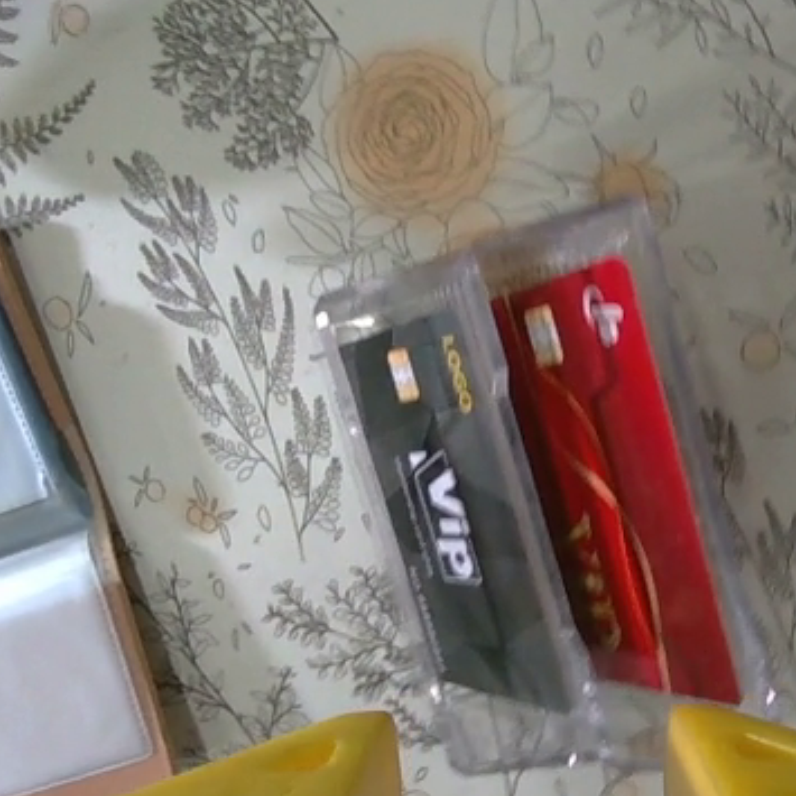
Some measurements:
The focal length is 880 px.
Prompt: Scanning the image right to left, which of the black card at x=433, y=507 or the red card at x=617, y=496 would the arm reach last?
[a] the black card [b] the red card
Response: a

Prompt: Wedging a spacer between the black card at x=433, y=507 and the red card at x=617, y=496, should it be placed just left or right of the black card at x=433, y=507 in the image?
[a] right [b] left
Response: a

